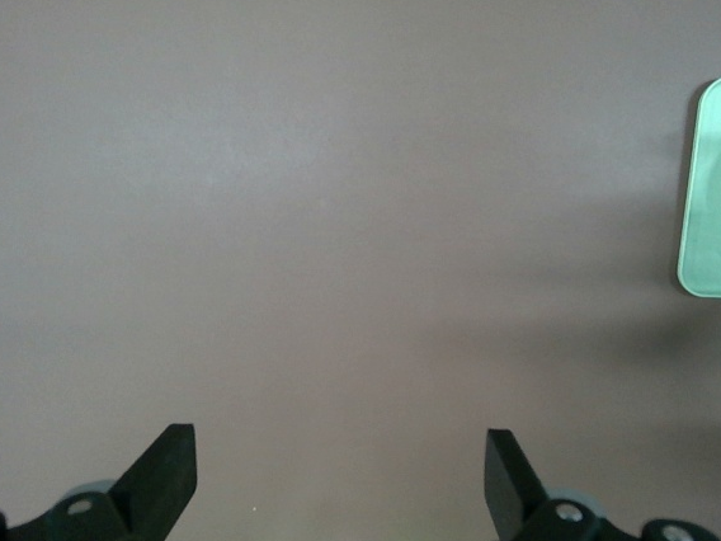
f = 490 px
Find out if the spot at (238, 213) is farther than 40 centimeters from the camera yes
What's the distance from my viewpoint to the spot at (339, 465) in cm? 65.9
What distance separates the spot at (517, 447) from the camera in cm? 13.6
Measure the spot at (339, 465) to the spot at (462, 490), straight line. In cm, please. 16.9
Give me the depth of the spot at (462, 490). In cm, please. 65.5
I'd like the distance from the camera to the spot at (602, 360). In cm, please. 62.5
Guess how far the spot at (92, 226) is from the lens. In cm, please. 63.7
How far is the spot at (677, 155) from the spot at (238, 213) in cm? 54.9
